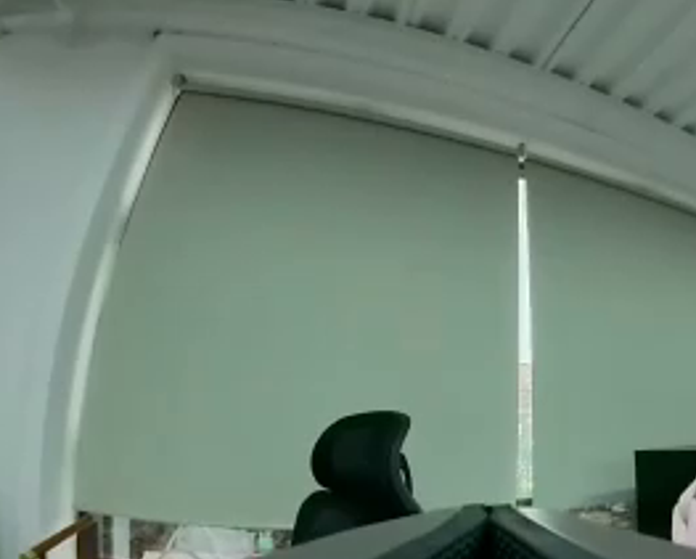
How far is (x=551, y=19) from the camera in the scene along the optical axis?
5.175ft

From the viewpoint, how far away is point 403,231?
180.8 cm

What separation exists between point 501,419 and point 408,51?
5.852 ft

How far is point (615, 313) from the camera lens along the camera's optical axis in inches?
68.76

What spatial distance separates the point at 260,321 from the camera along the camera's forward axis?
163.0 centimetres

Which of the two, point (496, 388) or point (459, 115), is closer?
point (496, 388)

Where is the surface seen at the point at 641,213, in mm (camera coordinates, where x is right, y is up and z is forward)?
(1755, 451, 1992)

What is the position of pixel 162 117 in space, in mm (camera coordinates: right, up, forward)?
(-903, 754, 1899)

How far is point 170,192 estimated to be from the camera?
5.878 ft

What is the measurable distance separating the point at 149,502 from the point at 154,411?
330mm

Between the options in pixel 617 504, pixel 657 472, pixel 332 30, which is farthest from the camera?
pixel 332 30

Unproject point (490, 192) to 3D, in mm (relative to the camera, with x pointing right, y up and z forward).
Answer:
(702, 458, 1922)

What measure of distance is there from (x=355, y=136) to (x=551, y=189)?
107.7 centimetres

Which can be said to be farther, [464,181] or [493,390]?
[464,181]

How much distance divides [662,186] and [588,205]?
24.11 inches

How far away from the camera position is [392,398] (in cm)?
155.7

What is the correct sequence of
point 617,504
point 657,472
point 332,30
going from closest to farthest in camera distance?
point 657,472, point 617,504, point 332,30

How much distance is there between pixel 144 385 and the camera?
1.520 m

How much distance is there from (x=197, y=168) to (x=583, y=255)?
1931 mm

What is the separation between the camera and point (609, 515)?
1.388m

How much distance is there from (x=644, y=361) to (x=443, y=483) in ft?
4.123

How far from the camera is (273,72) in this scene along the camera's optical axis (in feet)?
6.222
